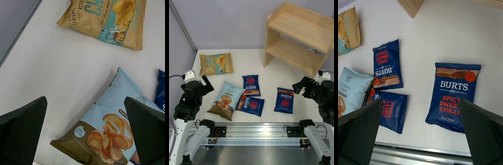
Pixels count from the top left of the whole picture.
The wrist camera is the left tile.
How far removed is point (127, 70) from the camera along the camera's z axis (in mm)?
433

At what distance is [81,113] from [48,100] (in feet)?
0.332

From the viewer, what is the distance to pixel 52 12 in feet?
1.502

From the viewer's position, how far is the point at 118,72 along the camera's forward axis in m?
0.376

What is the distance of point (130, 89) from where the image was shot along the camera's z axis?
343mm

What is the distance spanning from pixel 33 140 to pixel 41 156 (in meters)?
0.274

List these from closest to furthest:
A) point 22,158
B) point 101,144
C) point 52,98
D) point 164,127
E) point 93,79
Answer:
point 164,127 → point 22,158 → point 101,144 → point 52,98 → point 93,79

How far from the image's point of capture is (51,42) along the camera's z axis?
16.87 inches

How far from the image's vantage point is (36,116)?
123 mm

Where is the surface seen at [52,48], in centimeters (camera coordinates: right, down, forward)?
(-9.4, -10.7, 42.4)

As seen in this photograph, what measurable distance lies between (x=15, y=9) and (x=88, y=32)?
234mm

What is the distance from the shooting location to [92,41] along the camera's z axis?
1.465ft

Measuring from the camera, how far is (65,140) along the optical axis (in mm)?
309

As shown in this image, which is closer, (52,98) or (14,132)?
(14,132)

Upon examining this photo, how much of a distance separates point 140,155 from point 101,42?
394 millimetres

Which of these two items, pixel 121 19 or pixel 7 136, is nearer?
pixel 7 136

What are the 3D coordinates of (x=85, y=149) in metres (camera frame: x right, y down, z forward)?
(0.007, 0.149, 0.295)
